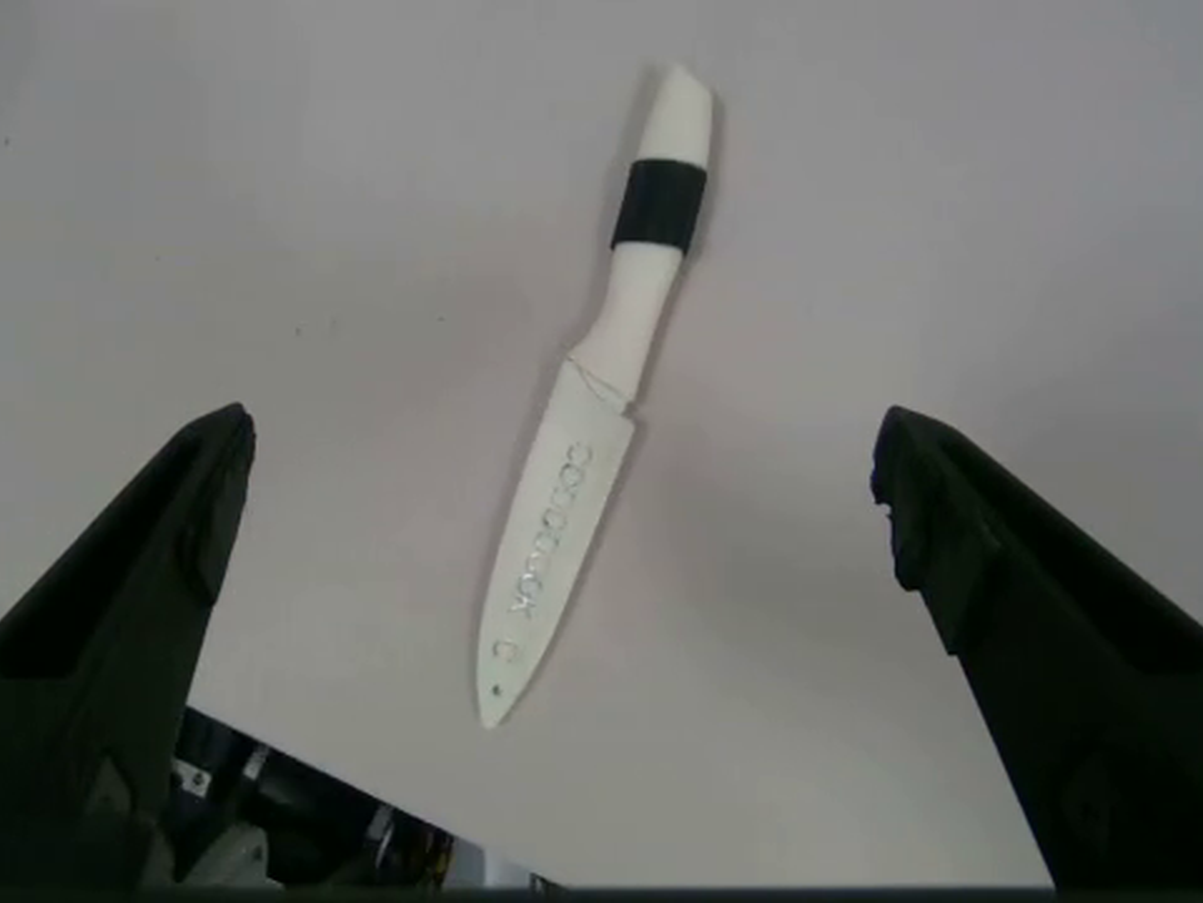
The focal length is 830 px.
Input: What is the true length of the smooth white knife, not its size in pixels?
Output: The length of the smooth white knife is about 196 mm.
Input: how wide the smooth white knife is?
Output: The estimated width of the smooth white knife is 21 mm.
Input: camera to the smooth white knife distance pls
Output: Judging by eye, the smooth white knife is 242 mm from the camera.
